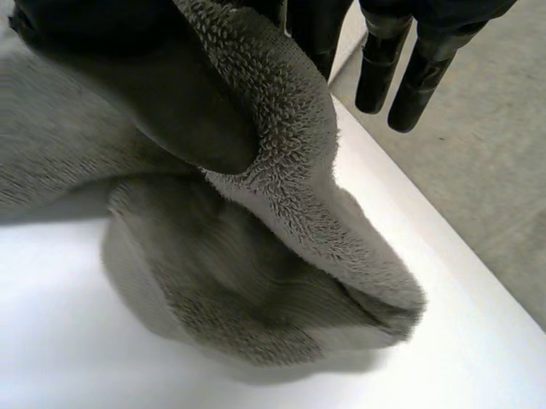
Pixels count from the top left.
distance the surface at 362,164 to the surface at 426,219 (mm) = 146
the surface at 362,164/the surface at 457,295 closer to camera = surface at 457,295
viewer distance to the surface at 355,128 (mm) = 774
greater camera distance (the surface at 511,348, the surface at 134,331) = surface at 511,348
